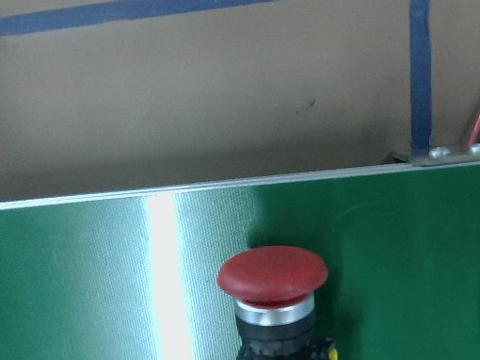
Input: Say the depth of the red button.
1: 15 cm 2: 23 cm 3: 34 cm 4: 10 cm
Output: 1
Input: The length of the red button is what in cm? A rough figure will do.
Output: 4 cm
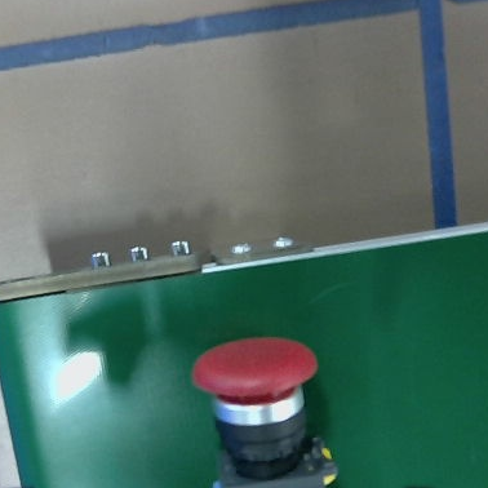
Input: Say the depth of the red button at <244, 372>.
1: 20 cm 2: 10 cm 3: 5 cm 4: 2 cm
Output: 1
